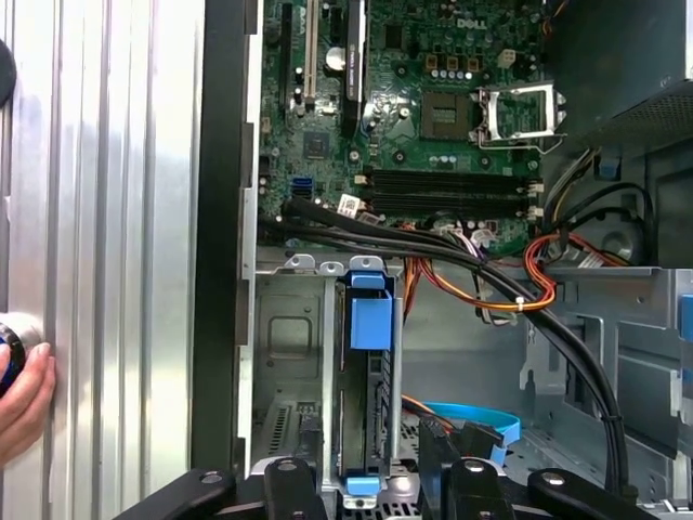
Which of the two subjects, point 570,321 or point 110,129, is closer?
point 570,321

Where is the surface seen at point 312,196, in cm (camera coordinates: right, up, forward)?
(-2.9, 5.7, 36.2)

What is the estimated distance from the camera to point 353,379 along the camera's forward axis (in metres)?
0.228

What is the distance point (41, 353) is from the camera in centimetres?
35.4

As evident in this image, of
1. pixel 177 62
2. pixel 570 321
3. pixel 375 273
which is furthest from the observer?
pixel 177 62

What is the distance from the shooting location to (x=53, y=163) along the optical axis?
0.369 meters

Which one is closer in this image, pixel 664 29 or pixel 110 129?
pixel 664 29

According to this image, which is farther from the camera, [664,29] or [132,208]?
[132,208]

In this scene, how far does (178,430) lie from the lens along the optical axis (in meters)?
0.373

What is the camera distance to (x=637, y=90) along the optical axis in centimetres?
27.5

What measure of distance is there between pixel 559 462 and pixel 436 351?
12.7cm

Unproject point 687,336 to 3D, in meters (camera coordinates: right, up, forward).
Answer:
(0.179, -0.038, 0.223)

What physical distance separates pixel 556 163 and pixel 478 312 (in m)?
0.170

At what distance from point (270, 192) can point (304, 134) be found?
0.057 metres

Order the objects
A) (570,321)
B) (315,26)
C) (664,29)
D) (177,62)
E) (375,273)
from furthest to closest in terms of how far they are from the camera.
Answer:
(177,62)
(315,26)
(570,321)
(664,29)
(375,273)

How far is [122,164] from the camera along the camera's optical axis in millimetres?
373

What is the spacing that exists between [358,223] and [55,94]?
299mm

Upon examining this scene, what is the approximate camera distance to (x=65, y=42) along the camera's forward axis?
1.218 ft

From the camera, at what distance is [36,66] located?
0.369 metres

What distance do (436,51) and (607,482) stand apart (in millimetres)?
349

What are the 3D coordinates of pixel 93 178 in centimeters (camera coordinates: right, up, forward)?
(-22.1, 7.5, 37.0)

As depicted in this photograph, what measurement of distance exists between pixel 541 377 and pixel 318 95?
0.294 m

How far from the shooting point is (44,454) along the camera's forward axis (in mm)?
365
